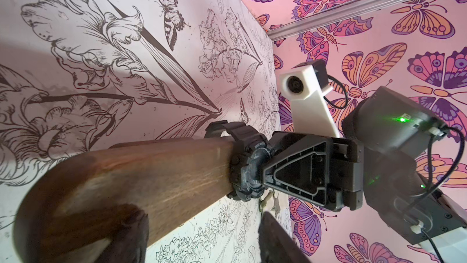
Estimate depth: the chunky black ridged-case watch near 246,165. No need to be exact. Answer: About 17 centimetres from the camera.
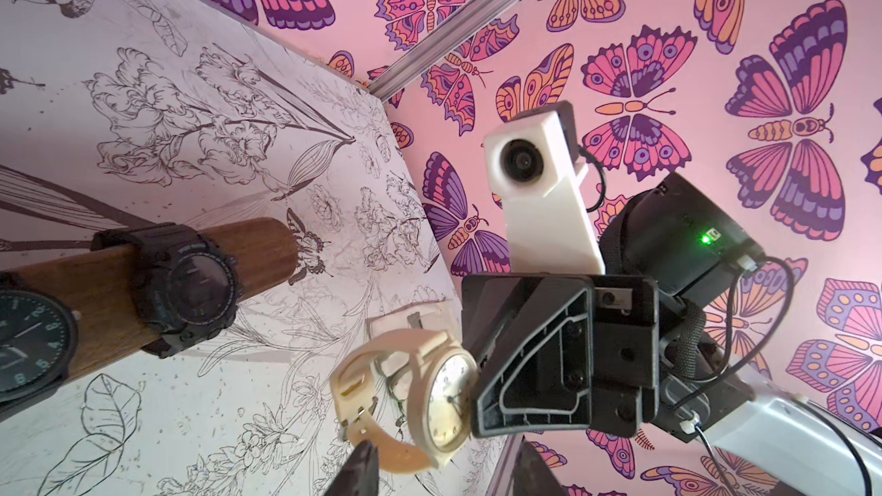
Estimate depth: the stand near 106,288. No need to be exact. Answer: About 16 centimetres from the camera.
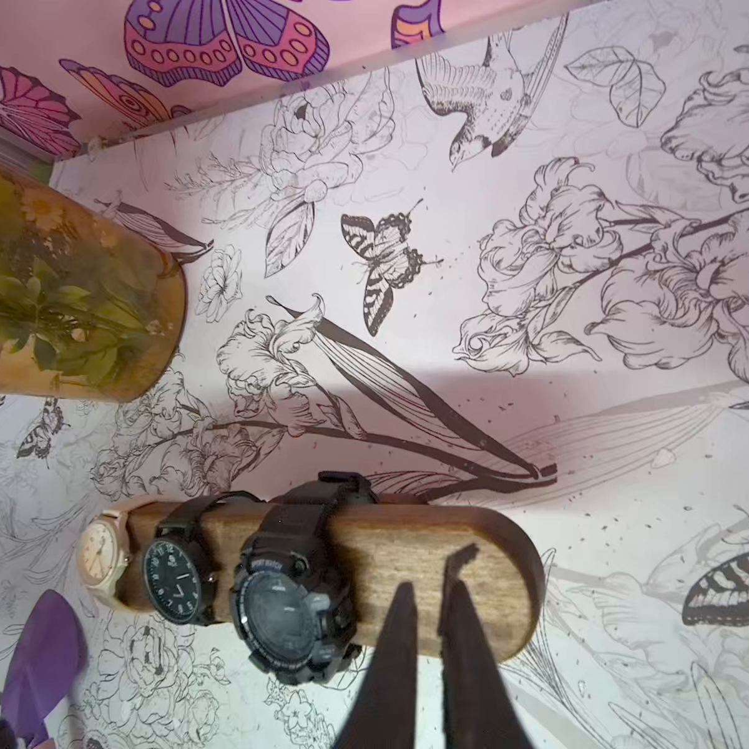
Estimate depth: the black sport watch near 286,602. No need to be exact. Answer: About 16 centimetres from the camera.
